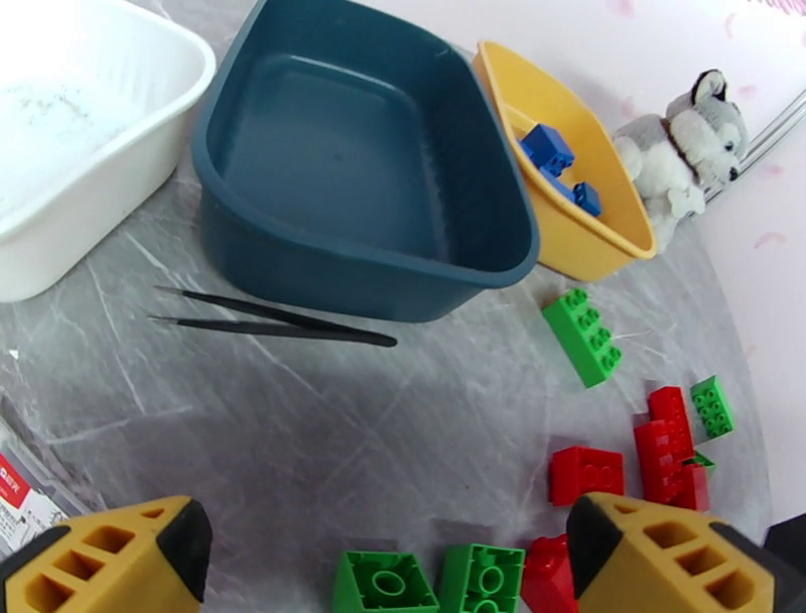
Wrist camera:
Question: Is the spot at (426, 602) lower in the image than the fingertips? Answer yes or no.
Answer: Yes.

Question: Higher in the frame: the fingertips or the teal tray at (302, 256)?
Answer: The teal tray at (302, 256) is higher in the frame.

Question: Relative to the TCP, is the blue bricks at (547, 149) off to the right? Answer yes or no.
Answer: Yes

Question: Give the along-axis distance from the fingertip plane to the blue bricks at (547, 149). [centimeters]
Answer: 32.2cm ahead.

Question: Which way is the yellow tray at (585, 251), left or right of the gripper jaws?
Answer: The answer is right.

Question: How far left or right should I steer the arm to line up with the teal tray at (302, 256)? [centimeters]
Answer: 3.2cm to the left or so.

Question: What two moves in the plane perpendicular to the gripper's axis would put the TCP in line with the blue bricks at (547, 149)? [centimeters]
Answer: The gripper should go 14.2cm to the right and 5.9cm up.

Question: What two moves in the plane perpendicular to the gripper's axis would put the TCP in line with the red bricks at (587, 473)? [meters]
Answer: The sideways and vertical offset from the gripper's axis to the red bricks at (587, 473) is 0.108m to the right and 0.089m down.

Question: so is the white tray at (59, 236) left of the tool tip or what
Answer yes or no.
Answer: Yes

